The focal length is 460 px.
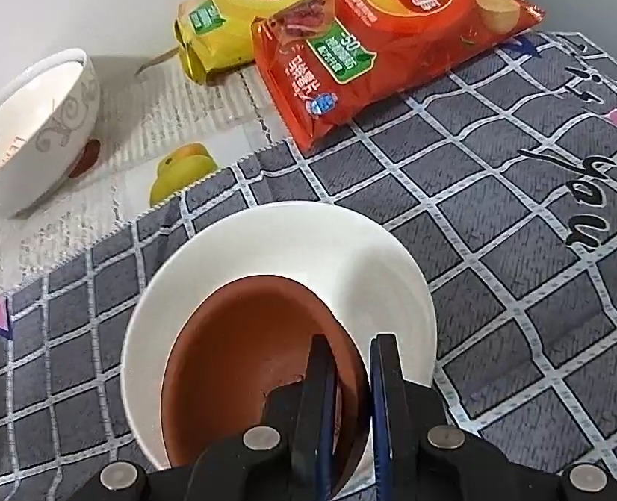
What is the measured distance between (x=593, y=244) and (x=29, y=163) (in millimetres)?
375

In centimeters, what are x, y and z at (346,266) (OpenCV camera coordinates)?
(1.5, 0.7, 18.6)

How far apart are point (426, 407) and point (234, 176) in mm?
224

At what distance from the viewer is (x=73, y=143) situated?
1.107 feet

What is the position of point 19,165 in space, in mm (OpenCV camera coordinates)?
(-224, -62, 299)

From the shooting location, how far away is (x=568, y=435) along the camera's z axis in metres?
0.155

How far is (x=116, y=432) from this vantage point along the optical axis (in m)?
0.219

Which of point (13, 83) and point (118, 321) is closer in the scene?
point (118, 321)

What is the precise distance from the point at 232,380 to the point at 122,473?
0.212 ft

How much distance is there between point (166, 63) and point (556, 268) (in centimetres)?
41.5

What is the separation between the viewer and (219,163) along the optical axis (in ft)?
1.021

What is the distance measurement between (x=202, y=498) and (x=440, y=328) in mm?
155

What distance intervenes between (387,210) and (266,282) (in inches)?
5.12

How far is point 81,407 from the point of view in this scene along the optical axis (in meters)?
0.234

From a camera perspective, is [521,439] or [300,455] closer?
[300,455]

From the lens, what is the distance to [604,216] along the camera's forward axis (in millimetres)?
189

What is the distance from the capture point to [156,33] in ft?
1.455

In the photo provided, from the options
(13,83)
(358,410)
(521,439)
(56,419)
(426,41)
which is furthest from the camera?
(13,83)

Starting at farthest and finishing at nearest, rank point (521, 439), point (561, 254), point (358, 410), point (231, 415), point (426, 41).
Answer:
point (426, 41), point (561, 254), point (521, 439), point (231, 415), point (358, 410)

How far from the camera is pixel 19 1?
0.360 meters

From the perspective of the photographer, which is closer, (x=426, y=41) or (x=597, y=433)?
(x=597, y=433)

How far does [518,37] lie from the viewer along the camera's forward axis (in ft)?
0.967

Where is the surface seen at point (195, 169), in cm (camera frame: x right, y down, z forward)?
(-7.9, -5.5, 30.9)
